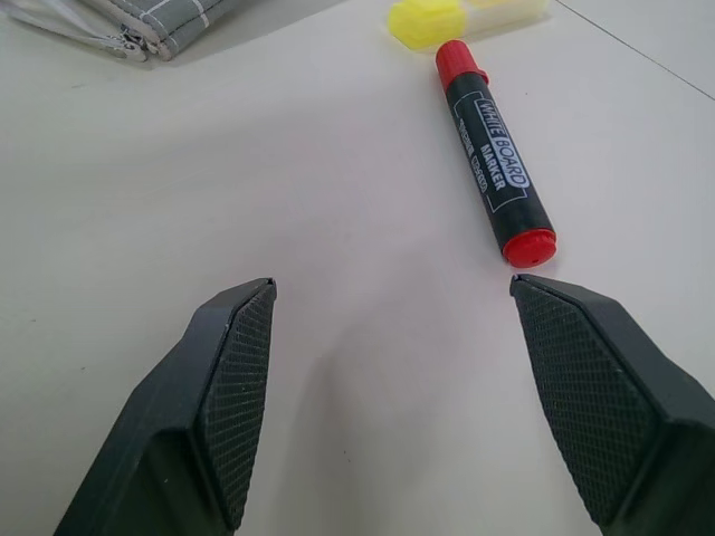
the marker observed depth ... 14.5 cm
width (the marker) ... 1.8 cm
